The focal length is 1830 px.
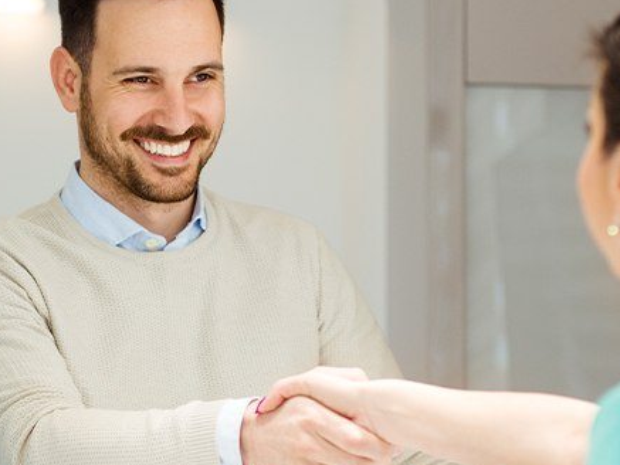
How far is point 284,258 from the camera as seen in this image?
9.05ft

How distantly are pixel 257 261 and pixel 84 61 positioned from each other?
0.41 meters

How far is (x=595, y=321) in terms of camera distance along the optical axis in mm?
3840

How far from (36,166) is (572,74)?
3.73ft

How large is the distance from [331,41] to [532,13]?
0.47 metres

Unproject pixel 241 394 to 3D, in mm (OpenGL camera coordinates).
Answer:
(-99, -235, -2636)

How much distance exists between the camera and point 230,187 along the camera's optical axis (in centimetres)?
399

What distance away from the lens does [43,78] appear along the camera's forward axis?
152 inches

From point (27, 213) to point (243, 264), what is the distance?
1.09 feet

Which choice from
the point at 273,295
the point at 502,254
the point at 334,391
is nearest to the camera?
the point at 334,391

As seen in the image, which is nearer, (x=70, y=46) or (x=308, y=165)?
(x=70, y=46)

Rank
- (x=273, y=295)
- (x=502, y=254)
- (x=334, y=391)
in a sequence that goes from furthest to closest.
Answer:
(x=502, y=254), (x=273, y=295), (x=334, y=391)

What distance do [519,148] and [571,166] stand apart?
0.43 ft

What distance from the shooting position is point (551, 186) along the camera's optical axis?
3.83 metres

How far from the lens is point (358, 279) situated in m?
3.89

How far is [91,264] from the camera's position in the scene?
262 cm

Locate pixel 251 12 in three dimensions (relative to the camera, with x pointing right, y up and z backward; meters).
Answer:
(-0.13, 0.48, -4.00)

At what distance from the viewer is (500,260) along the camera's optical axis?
3806 mm

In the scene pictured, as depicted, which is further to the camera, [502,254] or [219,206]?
[502,254]

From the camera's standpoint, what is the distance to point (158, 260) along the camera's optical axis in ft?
8.82

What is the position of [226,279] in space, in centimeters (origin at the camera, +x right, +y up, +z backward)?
(-12, -7, -271)

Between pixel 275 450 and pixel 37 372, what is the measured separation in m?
0.49

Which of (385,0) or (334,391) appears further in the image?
(385,0)
